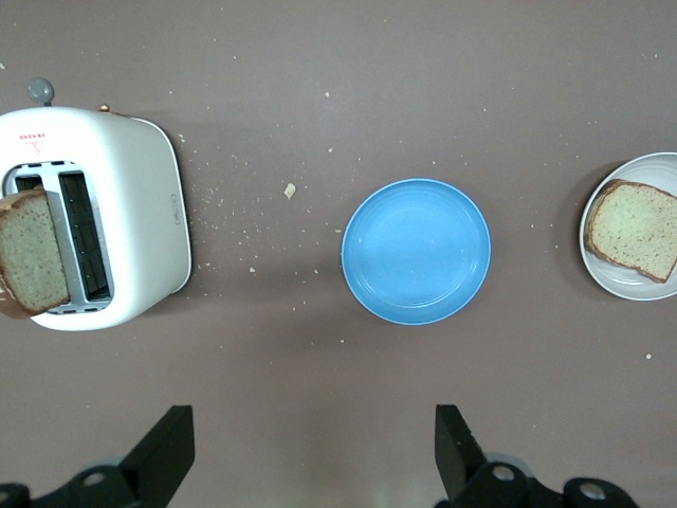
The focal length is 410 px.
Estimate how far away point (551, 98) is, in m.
0.527
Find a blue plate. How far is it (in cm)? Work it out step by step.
Location: (417, 243)
Edges: (342, 251), (490, 251)
Apparent size = 490 - 342 = 148 px
Actual size ≈ 19.9 cm
Distance from the camera = focal length × actual size / apparent size = 410 × 19.9 / 148 = 55.1 cm
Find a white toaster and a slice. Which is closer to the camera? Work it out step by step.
White toaster: at (104, 166), depth ≈ 38.7 cm
Slice: at (630, 227), depth ≈ 54.0 cm
Depths: 38.7 < 54.0
Answer: white toaster
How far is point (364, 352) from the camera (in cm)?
59.9
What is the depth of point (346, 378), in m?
0.607
